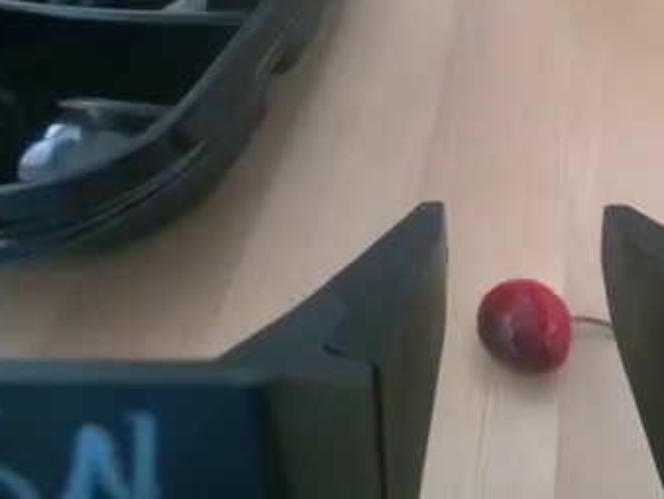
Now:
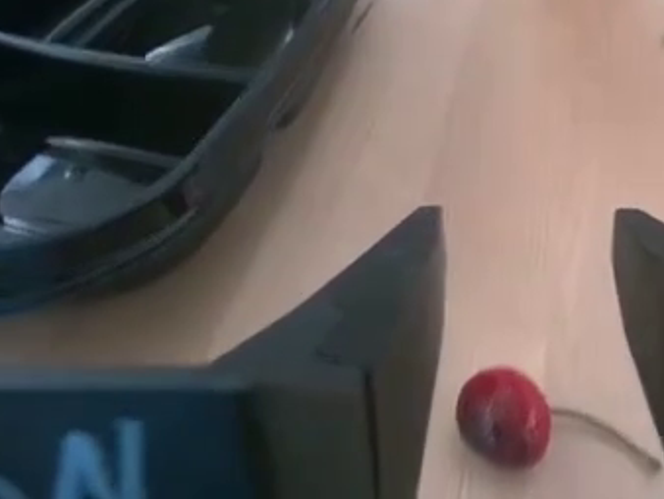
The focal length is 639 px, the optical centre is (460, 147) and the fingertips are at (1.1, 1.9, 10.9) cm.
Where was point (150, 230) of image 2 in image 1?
[156, 169]
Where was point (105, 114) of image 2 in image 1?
[111, 73]
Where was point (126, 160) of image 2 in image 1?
[138, 115]
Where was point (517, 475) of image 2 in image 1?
[540, 381]
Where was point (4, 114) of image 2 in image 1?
[14, 82]
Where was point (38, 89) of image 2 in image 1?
[45, 55]
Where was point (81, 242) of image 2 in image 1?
[92, 183]
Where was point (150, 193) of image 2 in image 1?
[150, 134]
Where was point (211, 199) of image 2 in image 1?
[215, 136]
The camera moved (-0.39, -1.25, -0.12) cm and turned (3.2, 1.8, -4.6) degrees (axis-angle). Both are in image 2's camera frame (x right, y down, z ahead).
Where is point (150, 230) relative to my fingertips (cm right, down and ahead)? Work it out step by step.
Same point in image 1: (156, 169)
Lens distortion: small
With the camera's turn undone = (156, 169) rotated by (-3.2, -1.8, 4.6) degrees = (128, 180)
Shift in y = 180 - 230 = -50 px
Pixels from centre = 180 - 147 = 33 px
Depth = (focal length · move down - pixels from centre · move ahead) / shift = (639 · (-1.25) - 33 · (-0.12)) / (-50) = (-798.75 - (-3.96)) / (-50) = -794.79 / (-50) = 15.9 cm
Right of the camera = (x - centre x) · depth / focal length = (150 - 460) · 15.9 / 639 = -7.7 cm
Down from the camera = (y - centre y) · depth / focal length = (230 - 147) · 15.9 / 639 = 2.1 cm
From the fingertips = (right, down, depth) - fingertips = (-7.7, 2.1, 15.9) - (1.1, 1.9, 10.9) = (-8.8, 0.2, 5.0) cm
Would the fingertips close on that exact spot? no
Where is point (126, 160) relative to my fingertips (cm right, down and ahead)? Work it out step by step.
Same point in image 1: (138, 115)
Lens distortion: small
With the camera's turn undone = (138, 115) rotated by (-3.2, -1.8, 4.6) degrees = (115, 124)
Shift in y = 124 - 160 = -36 px
Pixels from centre = 124 - 147 = -23 px
Depth = (focal length · move down - pixels from centre · move ahead) / shift = (639 · (-1.25) - (-23) · (-0.12)) / (-36) = (-798.75 - 2.76) / (-36) = -801.51 / (-36) = 22.3 cm
Right of the camera ≈ -11.8 cm
Down from the camera ≈ 0.5 cm
From the fingertips = (right, down, depth) - fingertips = (-11.8, 0.5, 22.3) - (1.1, 1.9, 10.9) = (-12.9, -1.4, 11.4) cm
Would the fingertips close on that exact spot? no
